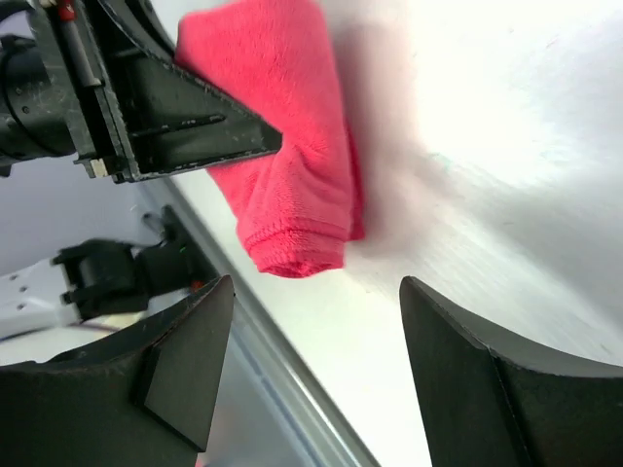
<question>Which has the larger depth value, pixel (x=524, y=363) or pixel (x=243, y=377)?</question>
<answer>pixel (x=243, y=377)</answer>
<question>Which is closer to where the photo was taken from, pixel (x=355, y=188) or pixel (x=337, y=301)?</question>
<answer>pixel (x=355, y=188)</answer>
<question>Please report the distance between the lens and pixel (x=182, y=377).</question>
<answer>9.4 cm</answer>
